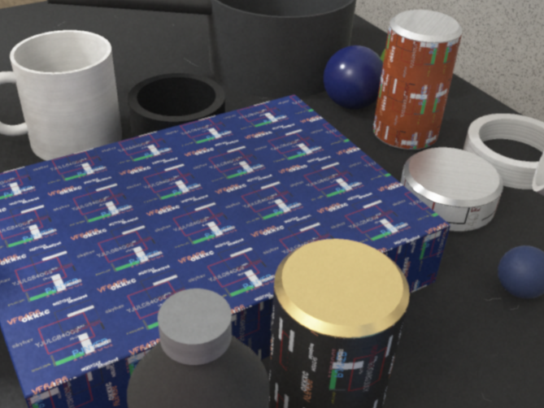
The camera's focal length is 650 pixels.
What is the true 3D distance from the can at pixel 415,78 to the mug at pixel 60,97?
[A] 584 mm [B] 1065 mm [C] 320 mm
C
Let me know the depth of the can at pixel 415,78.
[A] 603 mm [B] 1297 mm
A
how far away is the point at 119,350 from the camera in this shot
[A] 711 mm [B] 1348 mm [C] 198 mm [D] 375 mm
D
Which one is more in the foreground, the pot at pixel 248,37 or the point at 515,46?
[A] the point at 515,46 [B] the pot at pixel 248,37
B
